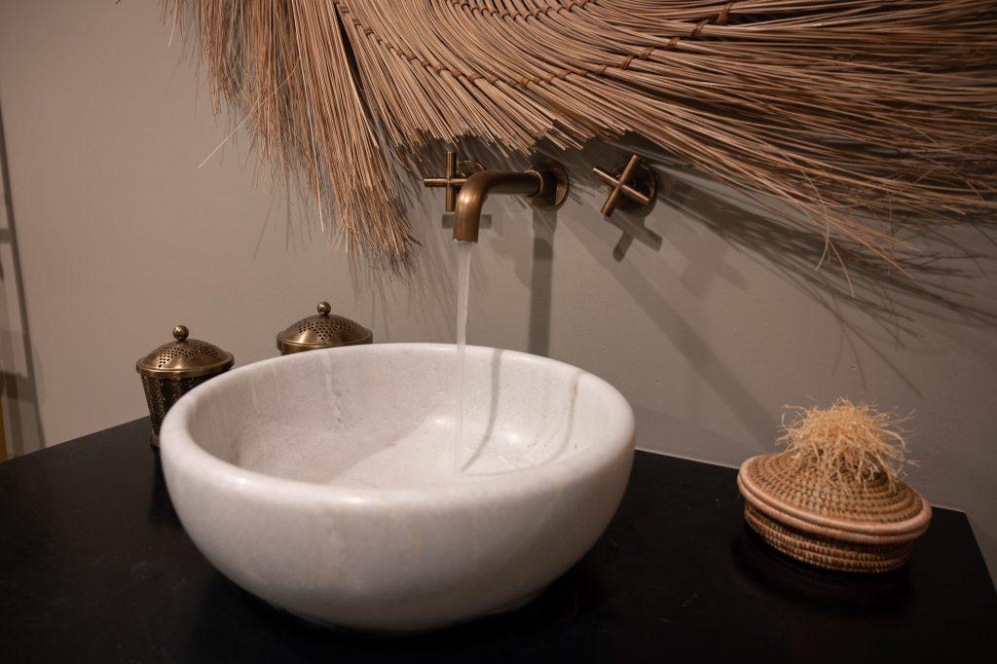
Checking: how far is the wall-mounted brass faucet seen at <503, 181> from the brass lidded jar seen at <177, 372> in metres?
Somewhere around 0.462 m.

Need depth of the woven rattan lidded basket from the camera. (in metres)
0.689 m.

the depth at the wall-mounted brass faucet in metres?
The depth is 0.834 m.

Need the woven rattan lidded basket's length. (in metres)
0.167 m end to end.

